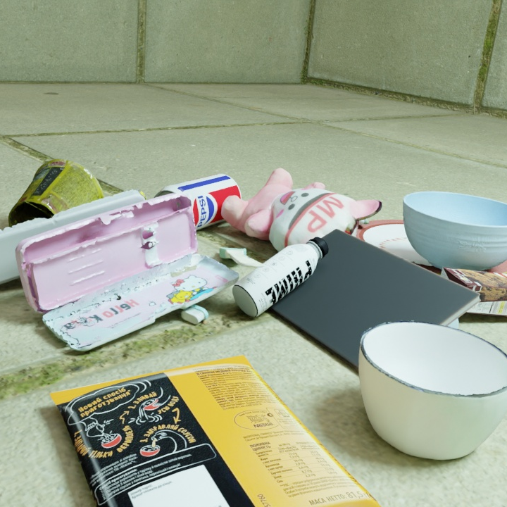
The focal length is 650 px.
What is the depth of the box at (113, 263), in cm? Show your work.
Opposite edges: (48, 327), (232, 270)
Actual span ≈ 19.1 cm
Apparent span = √((232 - 48)² + (327 - 270)²) = 193 px
Depth = focal length · actual span / apparent span = 650 · 19.1 / 193 = 64.3 cm
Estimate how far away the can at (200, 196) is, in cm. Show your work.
Opposite edges: (156, 196), (233, 179)
Actual span ≈ 11.4 cm
Apparent span = √((233 - 156)² + (196 - 179)²) = 79 px
Depth = focal length · actual span / apparent span = 650 · 11.4 / 79 = 93.8 cm
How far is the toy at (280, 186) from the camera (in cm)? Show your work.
Opposite edges: (221, 213), (380, 203)
Actual span ≈ 21.2 cm
Apparent span = √((380 - 221)² + (213 - 203)²) = 159 px
Depth = focal length · actual span / apparent span = 650 · 21.2 / 159 = 86.7 cm
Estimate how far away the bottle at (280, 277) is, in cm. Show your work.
Opposite edges: (238, 305), (326, 242)
Actual span ≈ 11.5 cm
Apparent span = √((326 - 238)² + (305 - 242)²) = 108 px
Depth = focal length · actual span / apparent span = 650 · 11.5 / 108 = 69.2 cm
